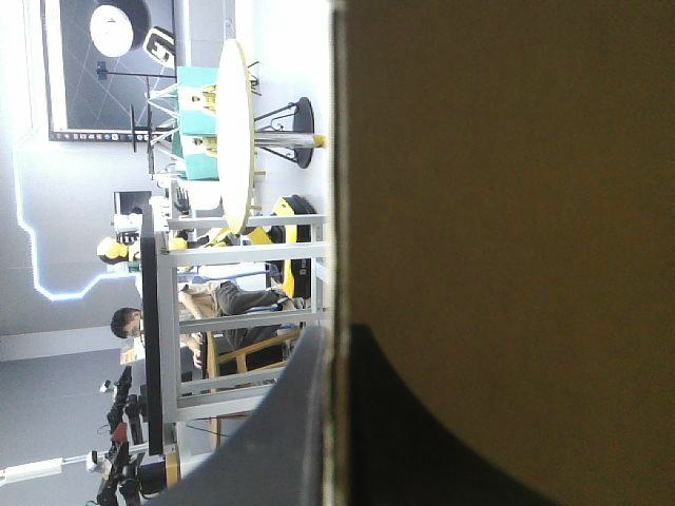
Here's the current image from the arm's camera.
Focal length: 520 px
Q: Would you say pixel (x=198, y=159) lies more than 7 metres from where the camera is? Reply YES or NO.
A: NO
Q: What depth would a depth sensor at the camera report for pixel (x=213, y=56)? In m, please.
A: Around 4.12 metres
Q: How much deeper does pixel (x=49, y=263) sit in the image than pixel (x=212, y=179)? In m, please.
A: Around 1.25 metres
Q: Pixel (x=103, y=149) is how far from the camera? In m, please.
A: Around 4.10 metres
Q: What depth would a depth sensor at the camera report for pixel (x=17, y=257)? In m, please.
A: Around 4.13 metres
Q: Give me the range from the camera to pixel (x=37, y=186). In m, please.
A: Around 4.07 metres
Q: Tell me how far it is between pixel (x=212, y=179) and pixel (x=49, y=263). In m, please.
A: Around 2.08 metres
